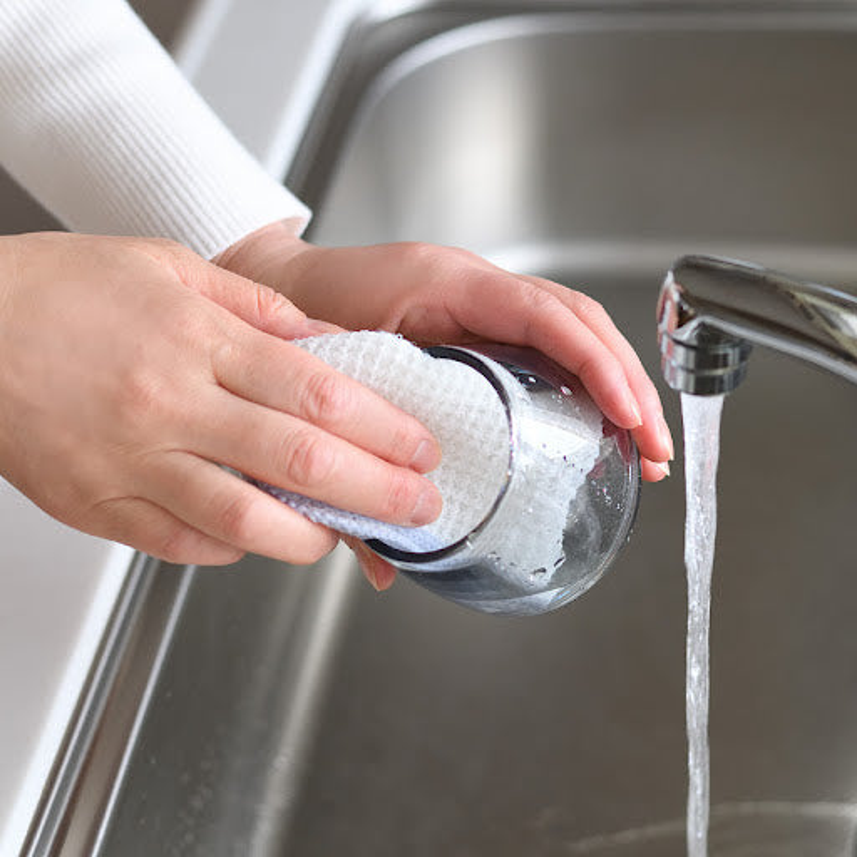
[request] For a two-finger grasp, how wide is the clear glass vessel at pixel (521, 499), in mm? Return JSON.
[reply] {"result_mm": 78}
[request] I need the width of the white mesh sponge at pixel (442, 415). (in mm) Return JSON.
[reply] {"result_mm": 73}
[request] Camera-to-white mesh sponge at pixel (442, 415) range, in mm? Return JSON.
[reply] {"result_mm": 573}
